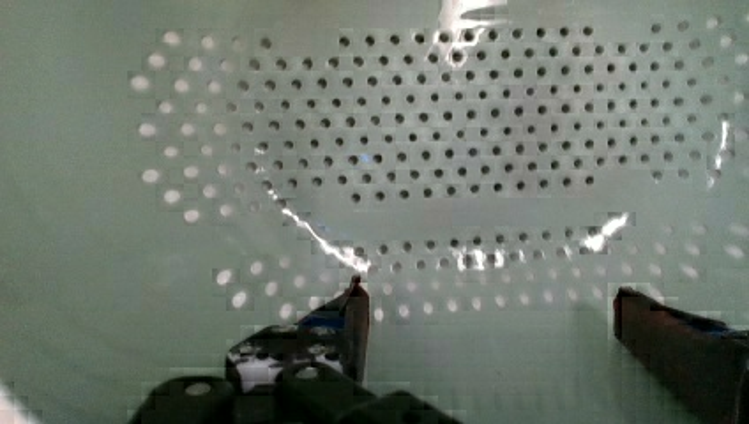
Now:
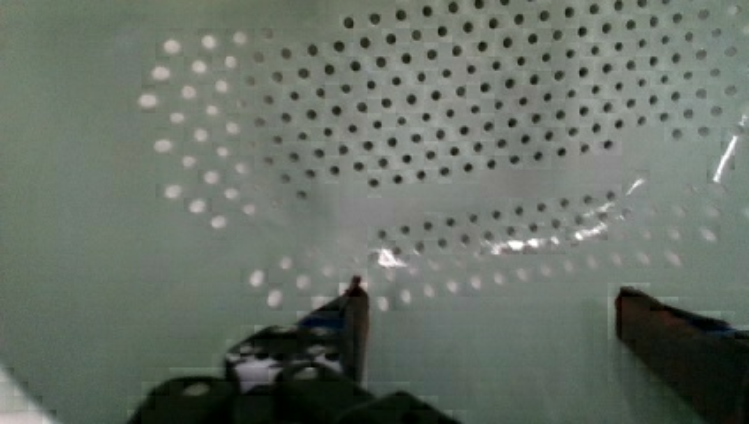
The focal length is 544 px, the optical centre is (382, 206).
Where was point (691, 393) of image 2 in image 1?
on the gripper
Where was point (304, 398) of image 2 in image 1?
on the gripper
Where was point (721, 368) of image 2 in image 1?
on the gripper
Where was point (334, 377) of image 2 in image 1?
on the gripper
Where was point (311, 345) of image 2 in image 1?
on the gripper
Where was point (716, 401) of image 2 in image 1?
on the gripper
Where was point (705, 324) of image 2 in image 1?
on the gripper
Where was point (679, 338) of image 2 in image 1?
on the gripper
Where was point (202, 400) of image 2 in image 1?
on the gripper
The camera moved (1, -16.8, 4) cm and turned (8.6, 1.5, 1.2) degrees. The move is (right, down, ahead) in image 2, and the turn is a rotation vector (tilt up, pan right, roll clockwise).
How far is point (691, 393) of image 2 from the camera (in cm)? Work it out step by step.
Same point in image 1: it moves with the camera, so can't triangulate
Depth: about 13.3 cm
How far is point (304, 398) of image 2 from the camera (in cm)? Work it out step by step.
Same point in image 1: it moves with the camera, so can't triangulate
Depth: about 9.6 cm
